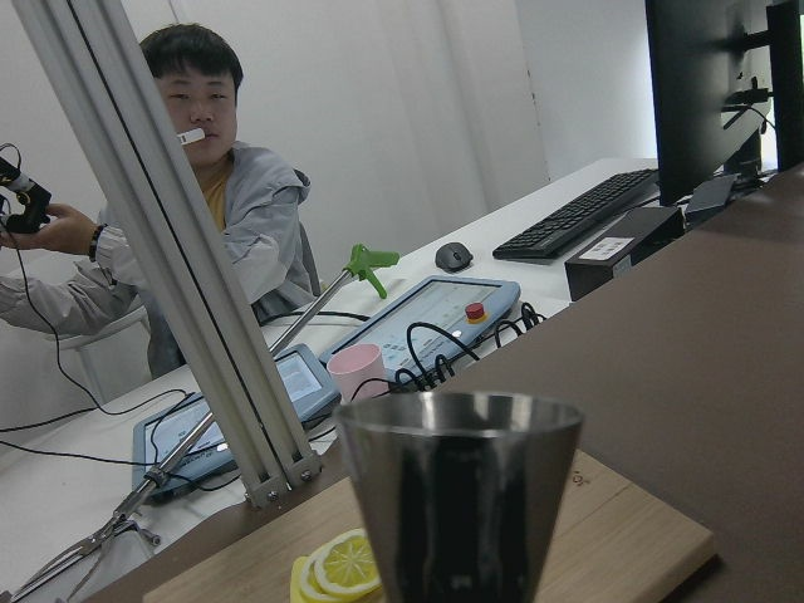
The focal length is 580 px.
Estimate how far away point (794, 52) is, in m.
0.86
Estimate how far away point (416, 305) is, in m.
1.00
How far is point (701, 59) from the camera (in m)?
0.80
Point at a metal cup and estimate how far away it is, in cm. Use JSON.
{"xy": [459, 474], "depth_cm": 16.5}
